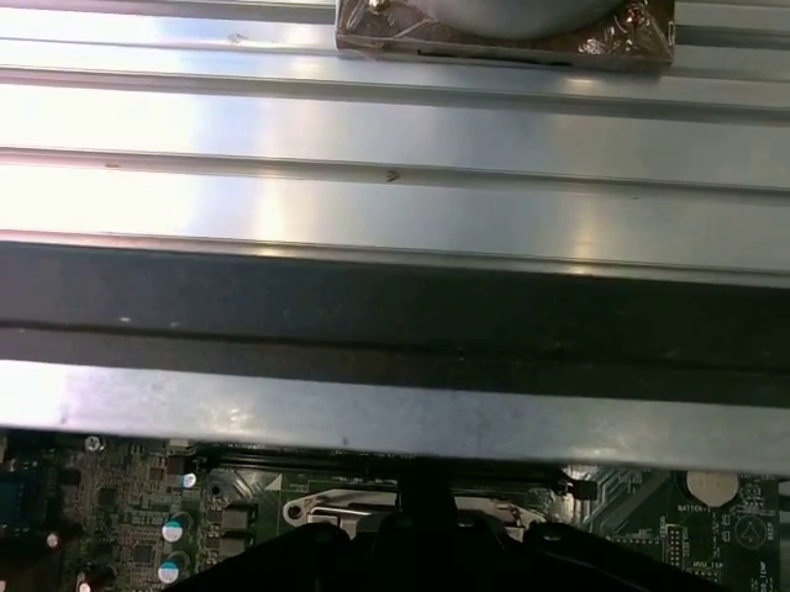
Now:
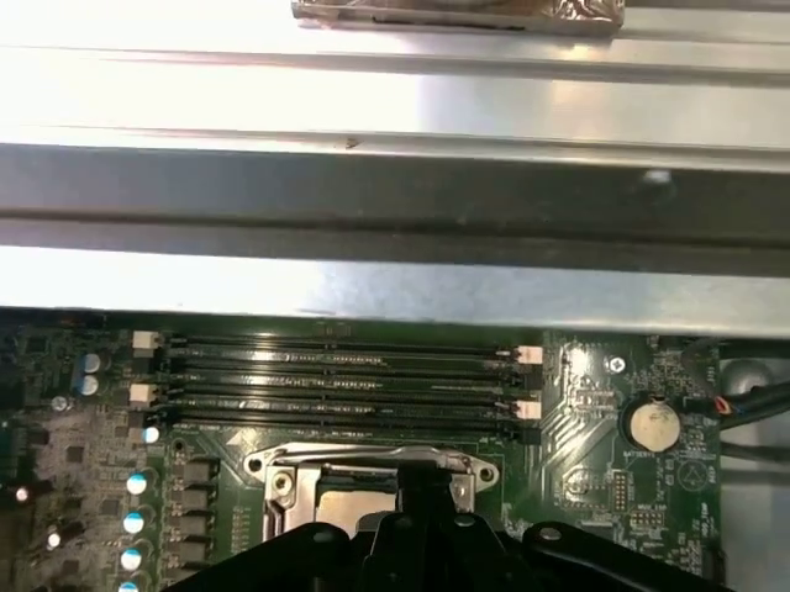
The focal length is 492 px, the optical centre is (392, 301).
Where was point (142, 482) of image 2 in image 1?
[178, 530]
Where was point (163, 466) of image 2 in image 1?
[198, 511]
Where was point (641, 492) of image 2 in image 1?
[696, 549]
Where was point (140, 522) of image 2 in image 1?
[174, 572]
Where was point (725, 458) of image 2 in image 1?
[783, 513]
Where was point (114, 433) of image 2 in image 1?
[148, 475]
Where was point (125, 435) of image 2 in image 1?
[159, 478]
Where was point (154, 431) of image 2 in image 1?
[192, 477]
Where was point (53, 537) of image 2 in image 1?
[83, 586]
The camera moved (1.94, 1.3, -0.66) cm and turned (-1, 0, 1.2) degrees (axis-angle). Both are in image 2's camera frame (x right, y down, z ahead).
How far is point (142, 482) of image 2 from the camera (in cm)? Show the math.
In image 1: (178, 530)
Lens distortion: small
With the camera's turn undone = (178, 530) rotated by (1, 0, -1.2) degrees = (184, 524)
Parallax in x = 184 - 142 = 42 px
Pixels from centre = 184 - 392 = -208 px
Depth = (focal length · move right - pixels from centre · move ahead) / parallax = (492 · 1.94 - (-208) · (-0.66)) / 42 = (954.48 - 137.28) / 42 = 817.2 / 42 = 19.5 cm
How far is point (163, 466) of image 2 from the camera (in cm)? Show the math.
In image 1: (198, 511)
Lens distortion: small
With the camera's turn undone = (198, 511) rotated by (1, 0, -1.2) degrees = (204, 505)
Parallax in x = 204 - 163 = 41 px
Pixels from centre = 204 - 392 = -188 px
Depth = (focal length · move right - pixels from centre · move ahead) / parallax = (492 · 1.94 - (-188) · (-0.66)) / 41 = (954.48 - 124.08) / 41 = 830.4 / 41 = 20.3 cm
